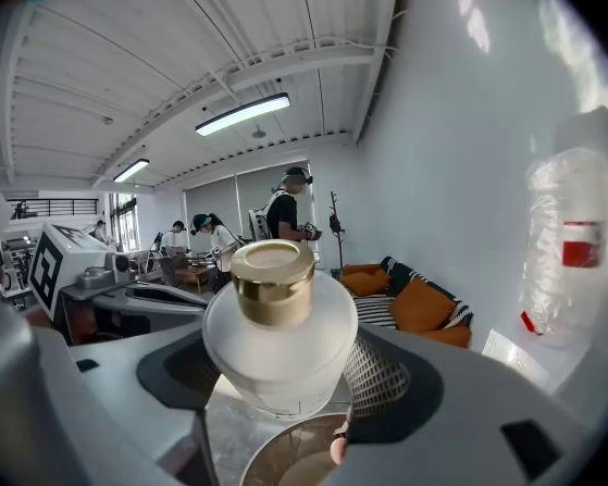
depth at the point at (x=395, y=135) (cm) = 152.5
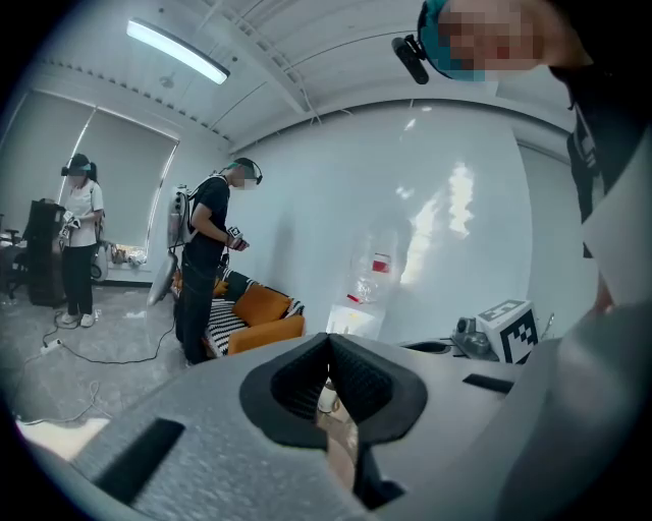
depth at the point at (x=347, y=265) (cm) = 120.2
